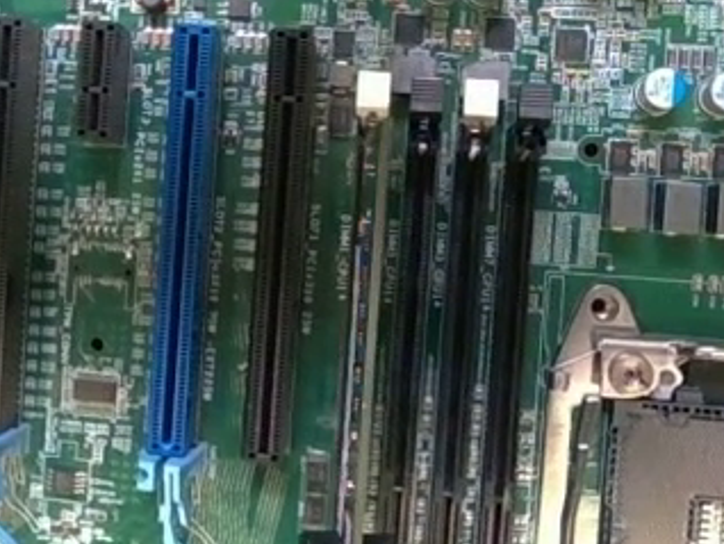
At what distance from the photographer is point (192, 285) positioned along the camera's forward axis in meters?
0.189

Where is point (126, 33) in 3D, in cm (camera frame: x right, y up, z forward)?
(-5.1, 5.2, 18.9)

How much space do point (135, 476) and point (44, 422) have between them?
24 mm

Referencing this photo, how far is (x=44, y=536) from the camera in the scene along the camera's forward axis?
19.9 centimetres

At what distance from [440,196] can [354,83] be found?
31mm

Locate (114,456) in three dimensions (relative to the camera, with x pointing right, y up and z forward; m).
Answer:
(-0.055, -0.041, 0.197)

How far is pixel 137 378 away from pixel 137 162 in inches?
1.89

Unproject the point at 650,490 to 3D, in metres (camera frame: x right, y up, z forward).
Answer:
(0.059, -0.045, 0.192)

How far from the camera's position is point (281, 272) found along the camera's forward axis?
0.190 metres

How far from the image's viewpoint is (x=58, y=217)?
195mm

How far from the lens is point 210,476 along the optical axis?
19.7 cm

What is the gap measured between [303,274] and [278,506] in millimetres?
51

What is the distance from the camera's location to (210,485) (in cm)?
19.7

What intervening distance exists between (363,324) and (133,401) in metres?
0.054

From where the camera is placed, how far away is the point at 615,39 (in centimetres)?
18.9

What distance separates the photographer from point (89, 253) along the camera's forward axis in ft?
0.641

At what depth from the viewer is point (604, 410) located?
192 mm
